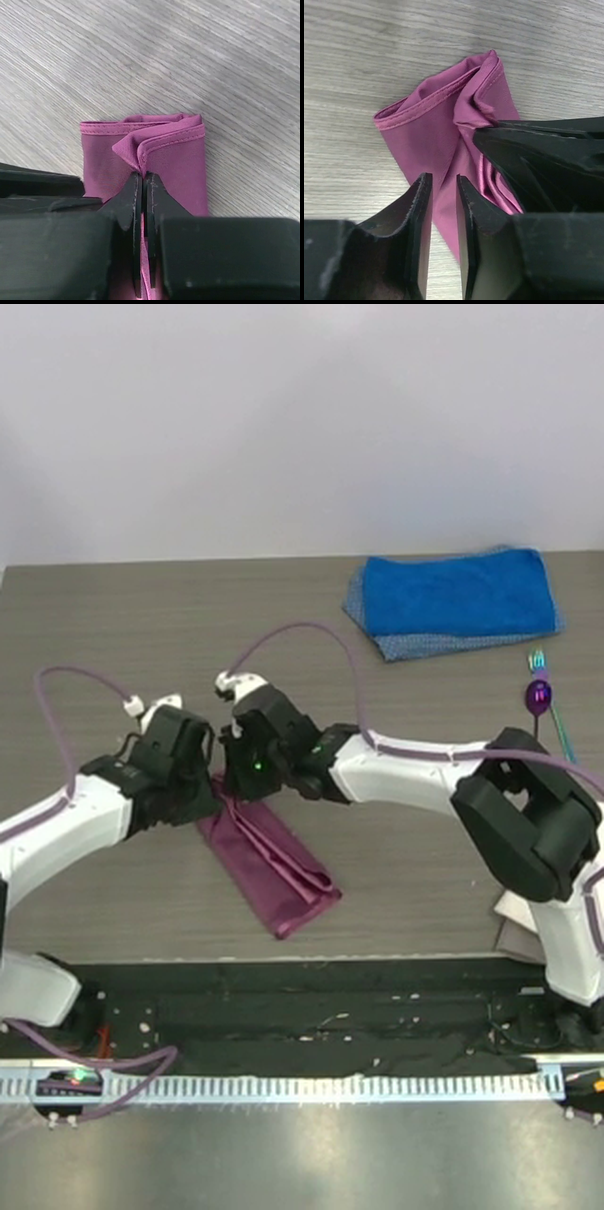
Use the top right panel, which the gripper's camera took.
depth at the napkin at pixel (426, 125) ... 160mm
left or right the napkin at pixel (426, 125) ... Left
